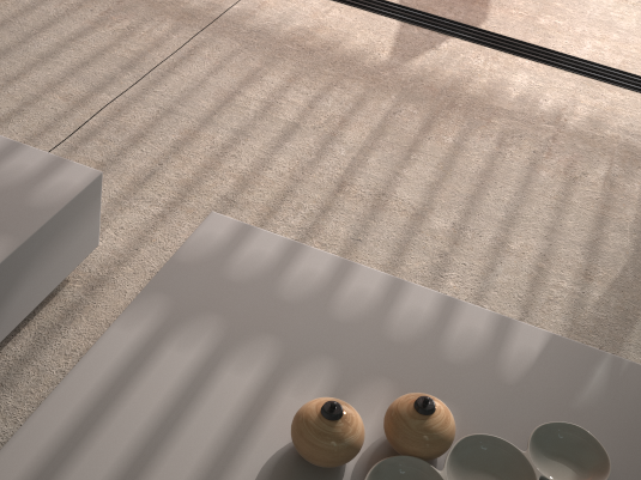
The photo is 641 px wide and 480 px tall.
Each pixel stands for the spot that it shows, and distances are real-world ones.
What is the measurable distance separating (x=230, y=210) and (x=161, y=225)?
0.61 feet

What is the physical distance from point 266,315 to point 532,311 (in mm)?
784

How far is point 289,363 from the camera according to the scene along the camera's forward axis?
6.33ft

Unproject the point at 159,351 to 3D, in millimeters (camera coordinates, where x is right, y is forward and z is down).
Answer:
(-279, 1908, 190)

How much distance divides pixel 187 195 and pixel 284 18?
111cm

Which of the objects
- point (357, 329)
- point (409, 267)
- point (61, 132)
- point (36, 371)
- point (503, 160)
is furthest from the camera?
point (503, 160)

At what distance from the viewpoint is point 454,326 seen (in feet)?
6.78

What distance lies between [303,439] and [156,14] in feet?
6.89

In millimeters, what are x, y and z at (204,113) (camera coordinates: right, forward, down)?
(-332, 3019, -361)

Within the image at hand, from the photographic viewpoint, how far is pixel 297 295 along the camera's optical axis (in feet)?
6.81

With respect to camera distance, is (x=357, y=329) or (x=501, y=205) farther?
(x=501, y=205)

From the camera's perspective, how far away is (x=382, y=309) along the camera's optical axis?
2074 mm

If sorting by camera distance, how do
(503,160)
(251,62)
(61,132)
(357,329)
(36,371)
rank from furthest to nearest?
1. (251,62)
2. (503,160)
3. (61,132)
4. (36,371)
5. (357,329)

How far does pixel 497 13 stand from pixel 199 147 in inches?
61.3

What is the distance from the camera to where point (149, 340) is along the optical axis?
6.32 ft

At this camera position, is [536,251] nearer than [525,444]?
No

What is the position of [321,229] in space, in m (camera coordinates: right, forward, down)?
(0.00, 2.66, -0.03)

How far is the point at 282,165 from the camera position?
2.86m

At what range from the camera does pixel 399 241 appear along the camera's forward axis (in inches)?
105

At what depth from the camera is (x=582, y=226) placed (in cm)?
283

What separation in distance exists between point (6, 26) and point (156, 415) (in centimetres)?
187

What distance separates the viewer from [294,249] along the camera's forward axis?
2.18m

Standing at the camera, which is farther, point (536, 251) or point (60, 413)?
point (536, 251)
